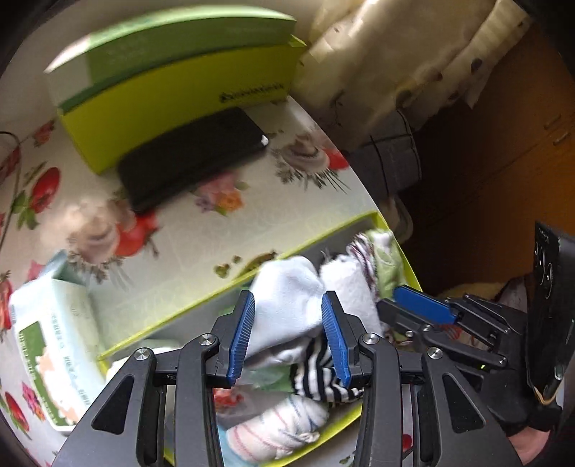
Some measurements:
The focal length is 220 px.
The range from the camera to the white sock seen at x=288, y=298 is 13.9 cm.
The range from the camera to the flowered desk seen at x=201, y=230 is 19.1 cm.
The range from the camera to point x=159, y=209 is 18.5 cm.
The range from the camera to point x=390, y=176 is 52.2 cm.
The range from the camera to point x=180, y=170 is 19.3 cm.
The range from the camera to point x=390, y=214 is 56.7 cm.
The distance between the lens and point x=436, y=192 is 70.2 cm.
